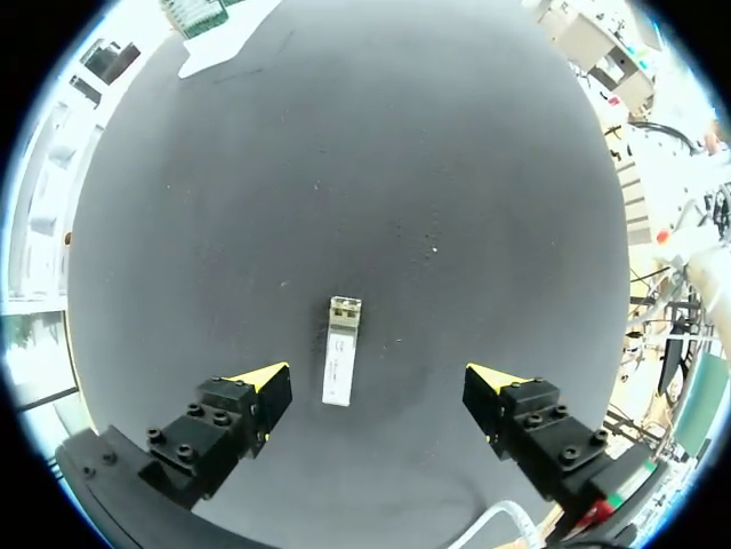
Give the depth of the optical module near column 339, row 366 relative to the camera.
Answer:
Depth: 114mm.
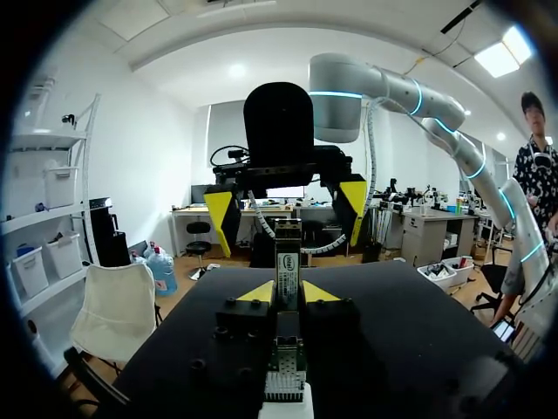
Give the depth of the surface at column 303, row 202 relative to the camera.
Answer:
Depth: 2626mm.
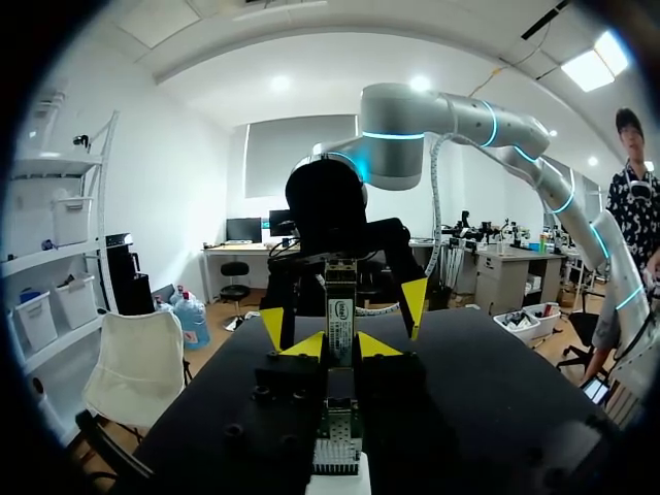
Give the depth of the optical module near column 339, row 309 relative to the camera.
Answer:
Depth: 108mm.
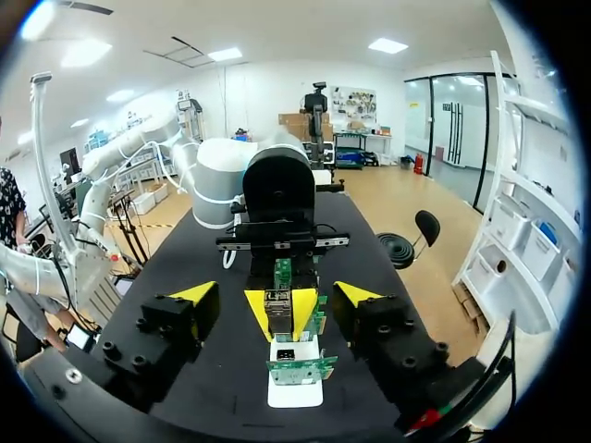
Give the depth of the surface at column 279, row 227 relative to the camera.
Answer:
Depth: 195mm.
